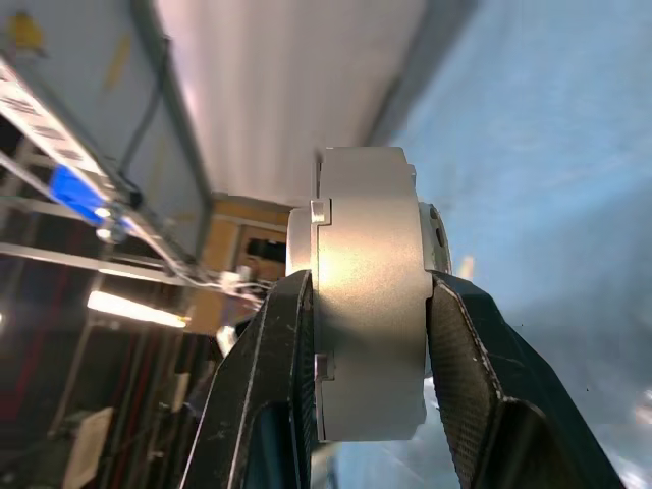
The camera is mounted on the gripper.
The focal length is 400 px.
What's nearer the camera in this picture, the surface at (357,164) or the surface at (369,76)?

the surface at (357,164)

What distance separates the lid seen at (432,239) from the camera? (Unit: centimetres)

around 10.0 centimetres

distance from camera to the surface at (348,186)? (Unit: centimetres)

around 10.5 centimetres

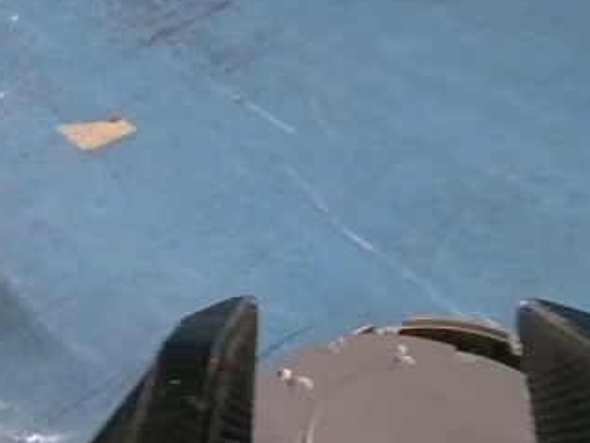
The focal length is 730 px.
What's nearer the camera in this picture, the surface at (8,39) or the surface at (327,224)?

the surface at (327,224)

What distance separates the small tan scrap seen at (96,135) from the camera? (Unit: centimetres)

around 34.1 centimetres

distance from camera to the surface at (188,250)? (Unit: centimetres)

around 28.0 centimetres

